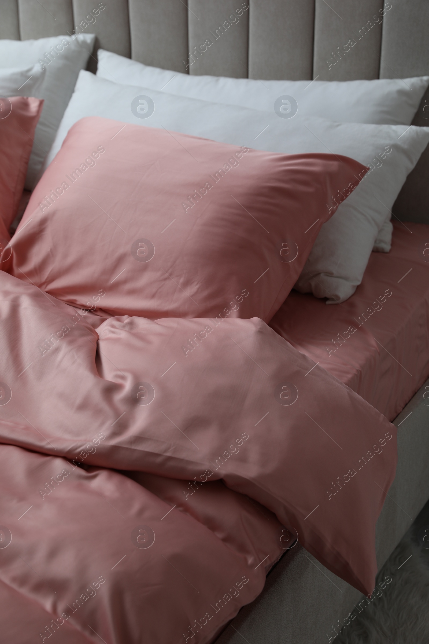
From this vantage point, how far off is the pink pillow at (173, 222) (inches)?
57.9 inches from the camera.
